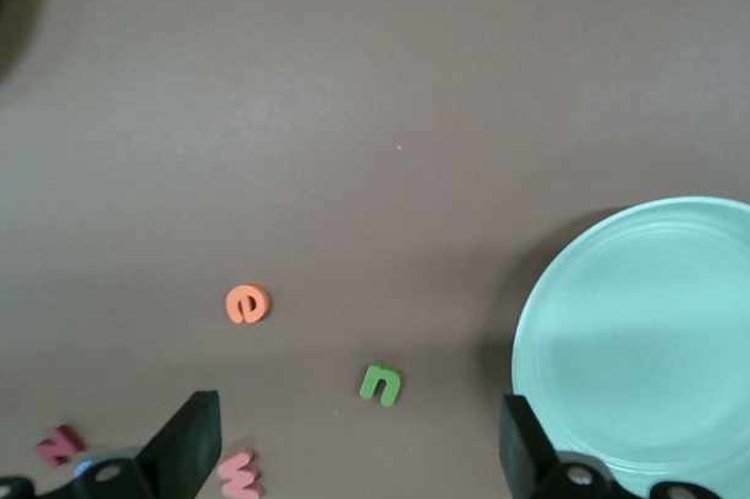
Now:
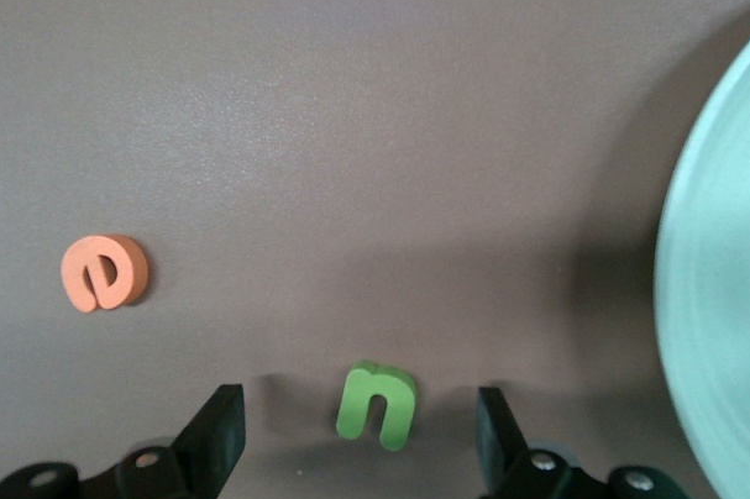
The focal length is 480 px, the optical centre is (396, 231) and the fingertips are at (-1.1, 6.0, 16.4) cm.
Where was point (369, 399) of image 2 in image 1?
[377, 381]
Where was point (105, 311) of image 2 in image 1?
[247, 324]
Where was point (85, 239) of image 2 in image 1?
[240, 286]
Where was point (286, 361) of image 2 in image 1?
[337, 357]
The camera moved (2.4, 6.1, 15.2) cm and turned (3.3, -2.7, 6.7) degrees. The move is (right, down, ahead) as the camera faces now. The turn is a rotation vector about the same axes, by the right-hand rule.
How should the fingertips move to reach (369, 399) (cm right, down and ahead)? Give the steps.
In image 1: (377, 381)
Lens distortion: small
With the camera's turn undone = (377, 381) rotated by (-3.3, 2.7, -6.7) degrees = (419, 412)
Disparity in x = 419 - 369 = 50 px
Pixels from centre = 419 - 396 = 23 px
Depth = (focal length * move right - pixels from centre * move ahead) / disparity = (480 * 2.4 - 23 * 15.2) / 50 = (1152 - 349.6) / 50 = 802.4 / 50 = 16.0 cm
Right of the camera = (x - centre x) * depth / focal length = (369 - 396) * 16.0 / 480 = -0.9 cm
Down from the camera = (y - centre y) * depth / focal length = (399 - 231) * 16.0 / 480 = 5.6 cm
From the fingertips = (right, down, depth) - fingertips = (-0.9, 5.6, 16.0) - (-1.1, 6.0, 16.4) = (0.2, -0.4, -0.4) cm
Between the fingers? yes
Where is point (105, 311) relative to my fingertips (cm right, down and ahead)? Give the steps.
In image 1: (247, 324)
Lens distortion: small
With the camera's turn undone = (247, 324) rotated by (-3.3, 2.7, -6.7) degrees = (283, 367)
Disparity in x = 283 - 105 = 178 px
Pixels from centre = 283 - 396 = -113 px
Depth = (focal length * move right - pixels from centre * move ahead) / disparity = (480 * 2.4 - (-113) * 15.2) / 178 = (1152 - (-1717.6)) / 178 = 2869.6 / 178 = 16.1 cm
Right of the camera = (x - centre x) * depth / focal length = (105 - 396) * 16.1 / 480 = -9.8 cm
Down from the camera = (y - centre y) * depth / focal length = (311 - 231) * 16.1 / 480 = 2.7 cm
From the fingertips = (right, down, depth) - fingertips = (-9.8, 2.7, 16.1) - (-1.1, 6.0, 16.4) = (-8.7, -3.3, -0.3) cm
Between the fingers? no
